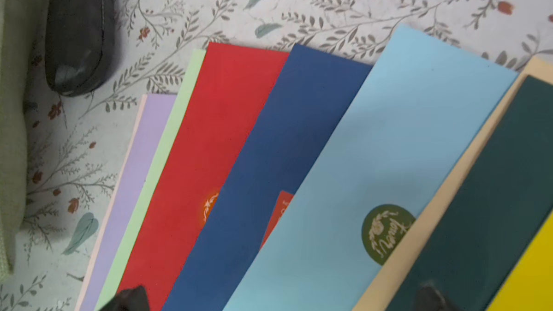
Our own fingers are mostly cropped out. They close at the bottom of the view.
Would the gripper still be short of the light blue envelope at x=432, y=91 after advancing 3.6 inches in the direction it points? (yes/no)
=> yes
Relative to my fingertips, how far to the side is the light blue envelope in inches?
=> right: 3.6 inches
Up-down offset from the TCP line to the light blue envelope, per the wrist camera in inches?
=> up: 1.0 inches
